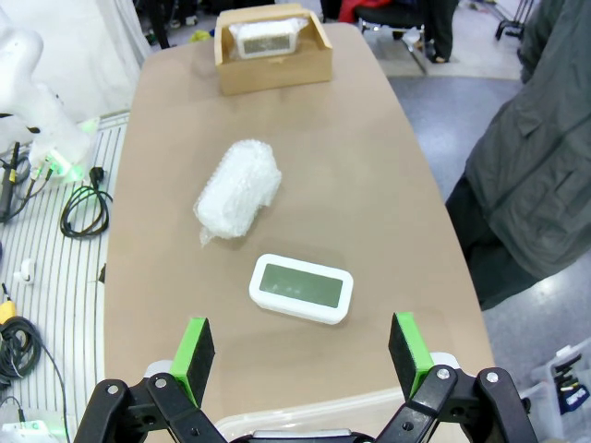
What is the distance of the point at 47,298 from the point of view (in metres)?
0.63

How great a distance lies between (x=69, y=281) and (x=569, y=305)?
211.3cm

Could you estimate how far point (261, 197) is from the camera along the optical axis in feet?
1.70

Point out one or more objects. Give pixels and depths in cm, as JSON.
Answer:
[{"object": "cardboard box", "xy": [272, 72], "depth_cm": 65.3}, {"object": "bare white clock", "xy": [301, 288], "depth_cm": 44.4}, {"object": "bubble-wrapped clock", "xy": [239, 190], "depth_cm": 48.1}]

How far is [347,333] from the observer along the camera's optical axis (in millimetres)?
458

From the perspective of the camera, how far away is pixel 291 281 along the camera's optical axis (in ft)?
1.47

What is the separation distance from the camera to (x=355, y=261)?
1.665 feet

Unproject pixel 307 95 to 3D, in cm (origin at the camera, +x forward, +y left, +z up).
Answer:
(68.1, -2.4, 28.5)

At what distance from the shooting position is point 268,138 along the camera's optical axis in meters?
0.63

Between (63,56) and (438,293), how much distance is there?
204.3 cm

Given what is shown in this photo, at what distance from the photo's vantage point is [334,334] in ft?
1.50

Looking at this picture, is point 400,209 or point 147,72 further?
point 147,72

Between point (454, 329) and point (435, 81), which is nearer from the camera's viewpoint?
point (454, 329)

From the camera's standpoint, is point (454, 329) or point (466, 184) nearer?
point (454, 329)

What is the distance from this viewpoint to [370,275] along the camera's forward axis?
496 mm

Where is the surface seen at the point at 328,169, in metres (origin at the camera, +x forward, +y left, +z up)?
(0.587, -0.058, 0.105)

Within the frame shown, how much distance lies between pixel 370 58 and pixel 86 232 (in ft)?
2.65

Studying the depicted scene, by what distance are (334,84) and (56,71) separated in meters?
1.73
